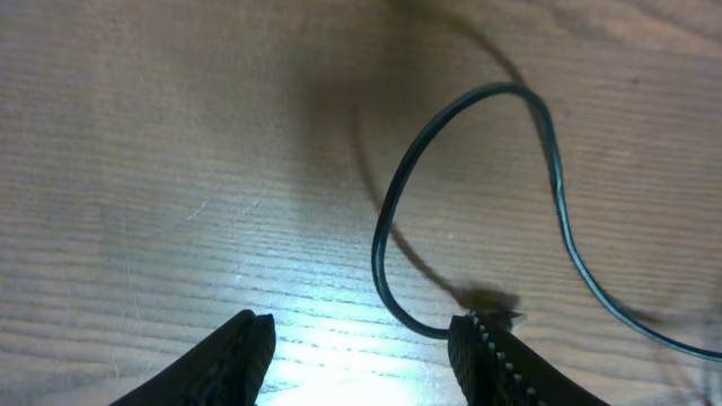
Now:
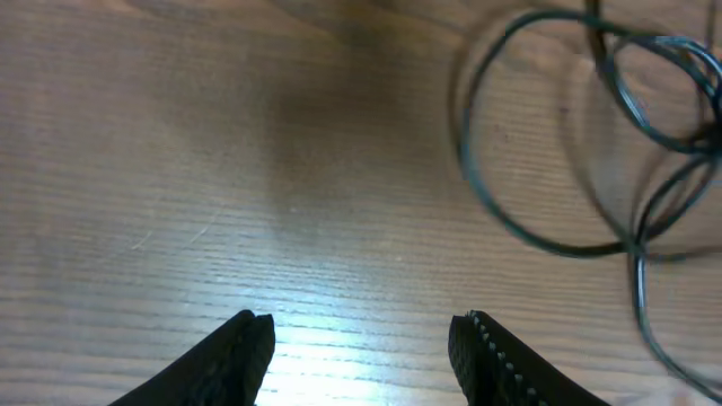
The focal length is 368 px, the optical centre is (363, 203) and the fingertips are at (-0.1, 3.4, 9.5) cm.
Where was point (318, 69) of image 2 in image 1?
[371, 38]
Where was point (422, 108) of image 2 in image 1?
[477, 79]
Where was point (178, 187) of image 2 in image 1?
[231, 159]
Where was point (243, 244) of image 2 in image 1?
[293, 217]
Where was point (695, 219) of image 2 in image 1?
out of view
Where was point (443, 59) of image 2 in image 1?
[502, 26]
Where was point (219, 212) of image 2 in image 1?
[270, 185]
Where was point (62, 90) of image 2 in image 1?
[123, 61]
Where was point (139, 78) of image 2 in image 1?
[194, 49]
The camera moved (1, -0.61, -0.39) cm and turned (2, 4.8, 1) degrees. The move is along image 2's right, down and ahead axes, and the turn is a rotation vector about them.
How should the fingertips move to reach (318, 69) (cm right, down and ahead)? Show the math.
In image 1: (371, 38)
Lens distortion: small
With the camera's turn undone = (371, 38) rotated by (-2, -4.8, -1) degrees = (338, 53)
Shift in x = 338 - 318 = 20 px
Pixels from centre = 338 - 363 = -25 px
Depth = (focal length × move right - pixels from centre × move ahead) / shift = (368 × 1 - (-25) × (-0.39)) / 20 = (368 - 9.75) / 20 = 358.25 / 20 = 17.9 cm
Right of the camera = (x - centre x) × depth / focal length = (318 - 363) × 17.9 / 368 = -2.2 cm
Down from the camera = (y - centre y) × depth / focal length = (69 - 203) × 17.9 / 368 = -6.5 cm
From the fingertips = (right, down, depth) - fingertips = (-2.2, -6.5, 17.9) - (-0.1, 3.4, 9.5) = (-2.1, -9.9, 8.4) cm
Is that point where the fingertips would close? no
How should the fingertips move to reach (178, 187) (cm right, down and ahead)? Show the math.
In image 1: (231, 159)
Lens distortion: small
With the camera's turn undone = (231, 159) rotated by (-2, -4.8, -1) degrees = (195, 173)
Shift in x = 195 - 178 = 17 px
Pixels from centre = 195 - 363 = -168 px
Depth = (focal length × move right - pixels from centre × move ahead) / shift = (368 × 1 - (-168) × (-0.39)) / 17 = (368 - 65.52) / 17 = 302.48 / 17 = 17.8 cm
Right of the camera = (x - centre x) × depth / focal length = (178 - 363) × 17.8 / 368 = -8.9 cm
Down from the camera = (y - centre y) × depth / focal length = (187 - 203) × 17.8 / 368 = -0.8 cm
From the fingertips = (right, down, depth) - fingertips = (-8.9, -0.8, 17.8) - (-0.1, 3.4, 9.5) = (-8.8, -4.2, 8.3) cm
Is that point where the fingertips would close? no
